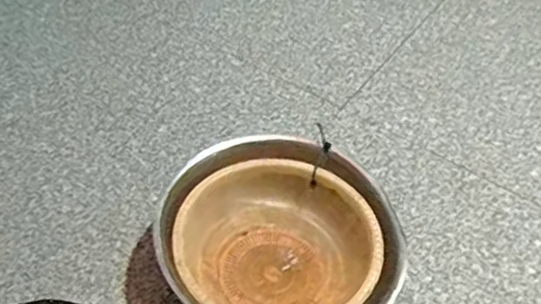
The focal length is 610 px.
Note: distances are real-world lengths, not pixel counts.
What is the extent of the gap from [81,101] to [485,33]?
96.2 centimetres

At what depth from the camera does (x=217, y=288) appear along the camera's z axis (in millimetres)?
954

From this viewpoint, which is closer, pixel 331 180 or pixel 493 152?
pixel 331 180

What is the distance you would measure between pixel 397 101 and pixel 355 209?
0.39m

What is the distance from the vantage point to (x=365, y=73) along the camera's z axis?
4.441 ft

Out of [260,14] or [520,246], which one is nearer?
[520,246]

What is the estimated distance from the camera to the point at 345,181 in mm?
993

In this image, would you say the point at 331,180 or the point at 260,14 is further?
the point at 260,14

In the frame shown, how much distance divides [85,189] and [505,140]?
82.5cm

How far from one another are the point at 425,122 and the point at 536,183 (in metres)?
0.24

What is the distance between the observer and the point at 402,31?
1479 mm

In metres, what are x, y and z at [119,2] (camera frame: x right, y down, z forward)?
(-0.362, -0.357, 1.464)

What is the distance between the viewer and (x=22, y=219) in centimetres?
100.2

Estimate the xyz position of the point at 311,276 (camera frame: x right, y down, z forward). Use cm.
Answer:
(6.6, 19.8, 96.7)

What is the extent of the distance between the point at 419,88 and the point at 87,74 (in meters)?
0.70

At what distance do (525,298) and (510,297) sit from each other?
0.02m

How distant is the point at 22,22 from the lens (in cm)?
133.2

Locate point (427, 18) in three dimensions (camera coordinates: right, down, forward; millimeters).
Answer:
(387, -328, 1530)

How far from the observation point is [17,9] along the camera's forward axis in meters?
1.37

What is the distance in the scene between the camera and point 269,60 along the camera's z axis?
1346mm

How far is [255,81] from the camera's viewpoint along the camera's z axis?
1.30 m

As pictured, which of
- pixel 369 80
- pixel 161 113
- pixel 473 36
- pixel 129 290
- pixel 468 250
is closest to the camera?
pixel 129 290

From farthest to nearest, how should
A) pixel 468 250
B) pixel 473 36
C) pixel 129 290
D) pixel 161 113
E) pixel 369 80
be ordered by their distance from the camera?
pixel 473 36
pixel 369 80
pixel 161 113
pixel 468 250
pixel 129 290
